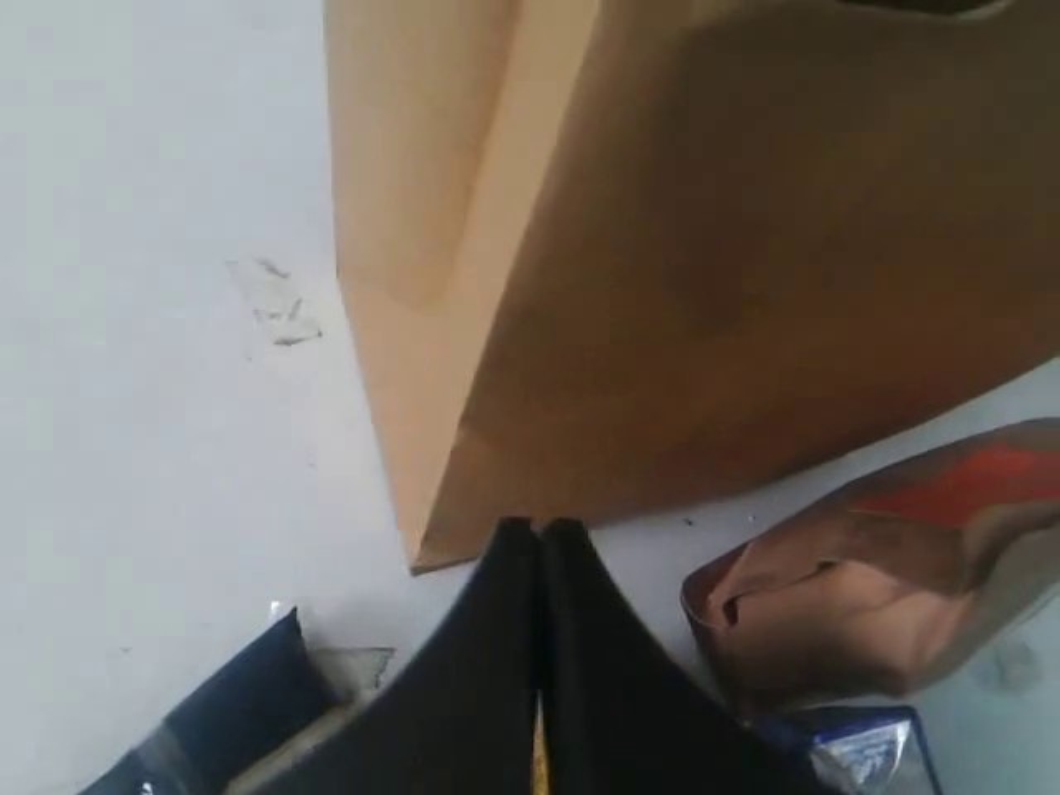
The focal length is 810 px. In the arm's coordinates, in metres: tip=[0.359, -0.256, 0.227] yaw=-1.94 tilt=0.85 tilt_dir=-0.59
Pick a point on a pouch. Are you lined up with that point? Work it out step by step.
Pouch: at (895, 580)
Where the gripper would land if lowered vertically: (396, 695)
Error right in the picture ≈ 0.117 m
Error up in the picture ≈ 0.021 m
Picture right, in the arm's axes = (cos(yaw), sin(yaw)) = (cos(-1.94), sin(-1.94)) = (-0.361, -0.933)
Picture up, in the arm's axes = (-sin(yaw), cos(yaw)) = (0.933, -0.361)
Move = error right * picture right + error up * picture up = 0.117 * (-0.361, -0.933) + 0.021 * (0.933, -0.361) = (-0.023, -0.117) m
Target = tip + move = (0.359, -0.256) + (-0.023, -0.117) = (0.336, -0.373) m
Length of the move = sqrt((-0.023)^2 + (-0.117)^2) = 0.119 m
Lined up (within 0.02 m)? 0.119 >= 0.02, so no
